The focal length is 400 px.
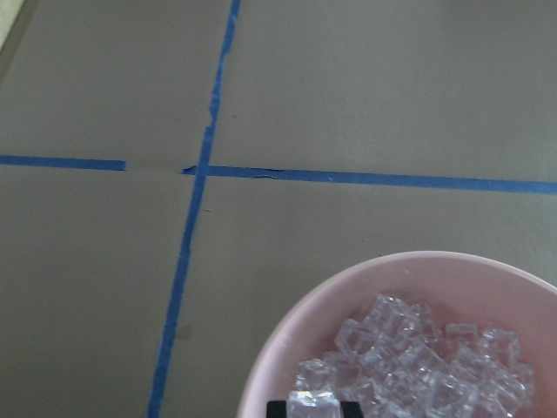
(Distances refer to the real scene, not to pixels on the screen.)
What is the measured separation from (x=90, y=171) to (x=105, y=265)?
9.4 centimetres

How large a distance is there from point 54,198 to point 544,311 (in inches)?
15.12

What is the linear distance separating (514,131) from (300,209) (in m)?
0.20

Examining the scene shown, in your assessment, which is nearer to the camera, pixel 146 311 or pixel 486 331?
pixel 486 331

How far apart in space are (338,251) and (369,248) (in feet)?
0.08

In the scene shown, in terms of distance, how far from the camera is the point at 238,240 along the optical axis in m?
0.34

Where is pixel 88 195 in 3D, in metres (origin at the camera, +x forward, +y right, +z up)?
(0.365, -0.173, 0.011)

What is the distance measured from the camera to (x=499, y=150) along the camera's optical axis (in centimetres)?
34.1

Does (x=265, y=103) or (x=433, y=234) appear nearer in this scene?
(x=433, y=234)

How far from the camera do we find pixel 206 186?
0.36 m

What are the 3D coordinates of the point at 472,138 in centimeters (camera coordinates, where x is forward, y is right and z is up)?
(34.7, 16.6, 5.9)

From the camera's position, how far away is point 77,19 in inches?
17.80

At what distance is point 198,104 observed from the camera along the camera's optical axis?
1.281 feet

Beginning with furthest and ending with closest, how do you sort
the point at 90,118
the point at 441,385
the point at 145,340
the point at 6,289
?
the point at 90,118
the point at 6,289
the point at 145,340
the point at 441,385

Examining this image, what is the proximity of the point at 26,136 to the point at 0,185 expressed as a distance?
5.5cm

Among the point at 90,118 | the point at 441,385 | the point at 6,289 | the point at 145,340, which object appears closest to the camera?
the point at 441,385

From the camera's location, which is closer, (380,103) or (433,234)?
(433,234)

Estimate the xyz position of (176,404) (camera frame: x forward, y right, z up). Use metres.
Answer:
(0.292, -0.075, -0.143)

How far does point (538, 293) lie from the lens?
20.7 centimetres

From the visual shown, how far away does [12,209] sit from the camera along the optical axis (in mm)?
367

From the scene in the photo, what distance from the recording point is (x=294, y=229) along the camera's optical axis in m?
0.33

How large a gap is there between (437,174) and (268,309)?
0.18 m

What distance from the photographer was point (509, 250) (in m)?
0.31
